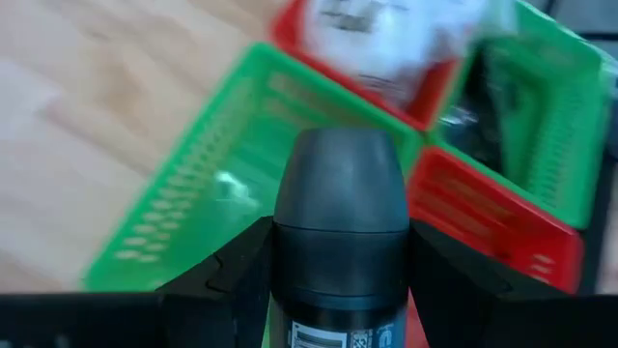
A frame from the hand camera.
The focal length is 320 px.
- Sideways distance, fingertips to the dark grey bottle at x=337, y=222 in inches?
= left by 0.1
- What's the end-effector-frame vertical offset between the gripper's line and the dark grey bottle at x=337, y=222 in inches?
= up by 0.5
